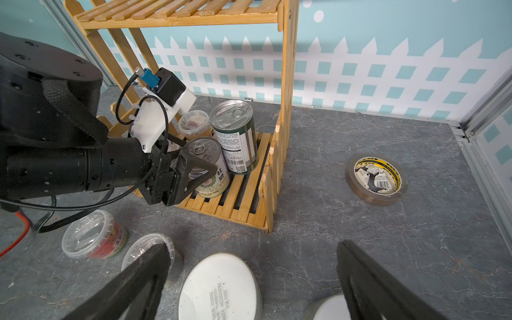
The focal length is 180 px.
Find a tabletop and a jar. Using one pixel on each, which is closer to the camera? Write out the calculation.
Tabletop: at (360, 133), depth ≈ 44.4 cm
Jar: at (219, 288), depth ≈ 19.6 cm
Comparison: 19.6 < 44.4
Closer to the camera: jar
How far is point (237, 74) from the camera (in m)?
0.571
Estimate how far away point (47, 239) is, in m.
0.356
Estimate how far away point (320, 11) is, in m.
0.399
